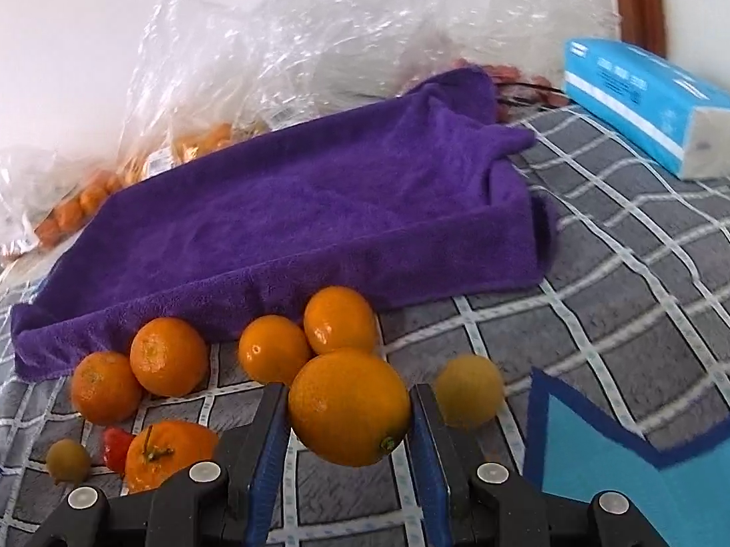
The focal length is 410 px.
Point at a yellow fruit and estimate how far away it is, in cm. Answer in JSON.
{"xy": [349, 409], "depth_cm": 10.2}
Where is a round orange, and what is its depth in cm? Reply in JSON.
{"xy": [168, 353], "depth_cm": 17.9}
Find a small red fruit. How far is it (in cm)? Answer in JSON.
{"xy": [116, 440], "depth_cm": 15.4}
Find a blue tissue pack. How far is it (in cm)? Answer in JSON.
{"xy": [642, 93], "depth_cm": 20.3}
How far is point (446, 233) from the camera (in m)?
0.176
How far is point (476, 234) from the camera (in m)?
0.175
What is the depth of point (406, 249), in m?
0.180
